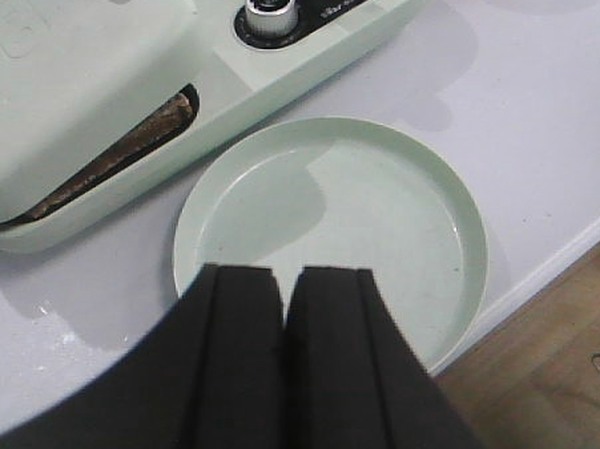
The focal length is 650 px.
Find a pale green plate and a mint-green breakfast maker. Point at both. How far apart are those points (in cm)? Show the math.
Pale green plate: pixel (323, 191), depth ≈ 42.0 cm
Mint-green breakfast maker: pixel (45, 72), depth ≈ 34.1 cm
Difference in the image plane ≈ 16.3 cm
Depth difference = 42.0 - 34.1 = 7.9 cm
Straight-line distance = √(difference in the image plane² + depth difference²) = √(16.3² + 7.9²) = 18.1 cm
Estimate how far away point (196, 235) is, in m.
0.402
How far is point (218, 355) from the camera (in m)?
0.088
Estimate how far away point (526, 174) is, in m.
0.425
